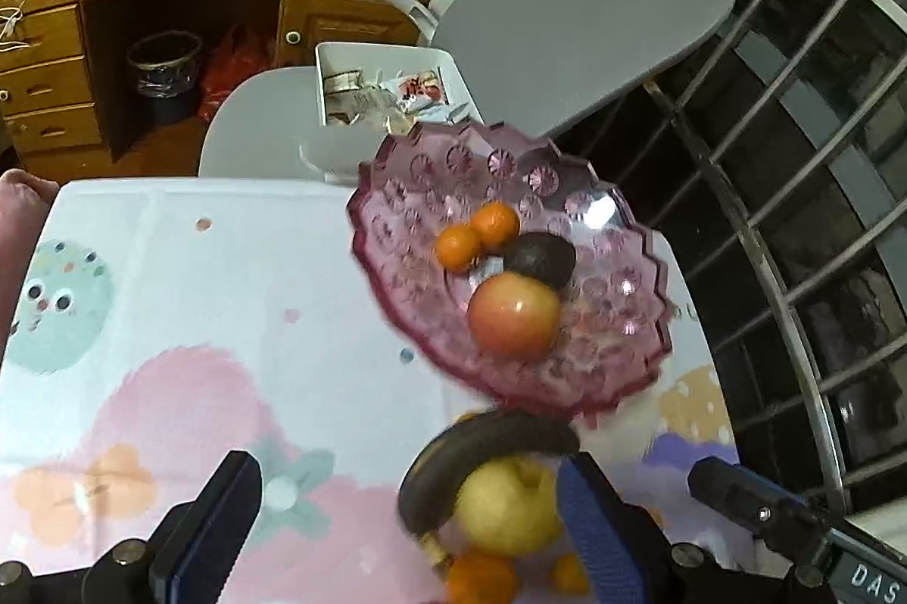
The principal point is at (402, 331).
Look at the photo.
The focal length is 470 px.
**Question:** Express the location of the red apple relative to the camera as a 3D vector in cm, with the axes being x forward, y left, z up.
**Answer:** (31.0, -7.4, 1.6)

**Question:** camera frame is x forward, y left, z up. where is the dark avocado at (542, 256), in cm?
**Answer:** (35.2, -10.9, 6.4)

